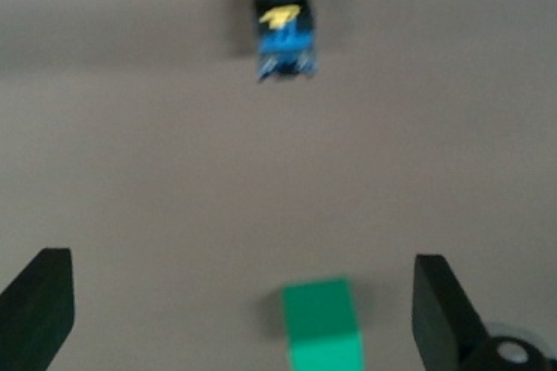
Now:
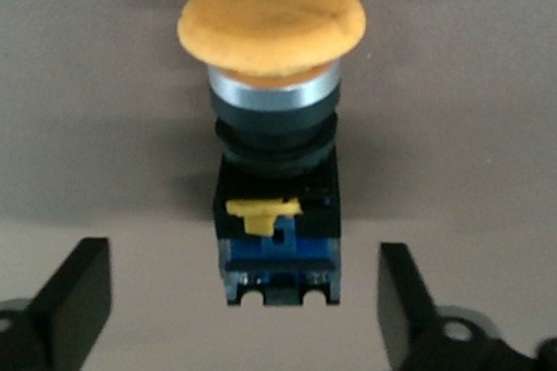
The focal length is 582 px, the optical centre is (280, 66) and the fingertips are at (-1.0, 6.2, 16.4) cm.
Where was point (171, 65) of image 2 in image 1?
out of view
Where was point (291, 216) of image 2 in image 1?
[294, 17]
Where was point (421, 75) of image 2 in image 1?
out of view
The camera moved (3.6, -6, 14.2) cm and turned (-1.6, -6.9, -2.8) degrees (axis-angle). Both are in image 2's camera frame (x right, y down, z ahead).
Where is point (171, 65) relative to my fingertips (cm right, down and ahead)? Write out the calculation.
In image 1: out of view, so can't triangulate
Depth by eye ≈ 14.7 cm
Right of the camera = (x - centre x) × depth / focal length = (171 - 280) × 14.7 / 582 = -2.8 cm
Down from the camera = (y - centre y) × depth / focal length = (65 - 66) × 14.7 / 582 = 0.0 cm
Offset = (right, down, depth) - fingertips = (-2.8, 0.0, 14.7) - (-1.0, 6.2, 16.4) = (-1.8, -6.2, -1.7) cm
Between the fingers? no
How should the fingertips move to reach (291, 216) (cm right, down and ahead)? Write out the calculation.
In image 1: (294, 17)
Lens distortion: small
Without the rotation = (294, 17) rotated by (1.6, 6.9, 2.8) degrees = (368, 2)
Shift in y = 2 - 216 = -214 px
Pixels from centre = 2 - 66 = -64 px
Depth = (focal length × move down - pixels from centre × move ahead) / shift = (582 × (-6) - (-64) × 14.2) / (-214) = (-3492 - (-908.8)) / (-214) = -2583.2 / (-214) = 12.1 cm
Right of the camera = (x - centre x) × depth / focal length = (291 - 280) × 12.1 / 582 = 0.2 cm
Down from the camera = (y - centre y) × depth / focal length = (216 - 66) × 12.1 / 582 = 3.1 cm
Offset = (right, down, depth) - fingertips = (0.2, 3.1, 12.1) - (-1.0, 6.2, 16.4) = (1.2, -3.1, -4.3) cm
Between the fingers? no
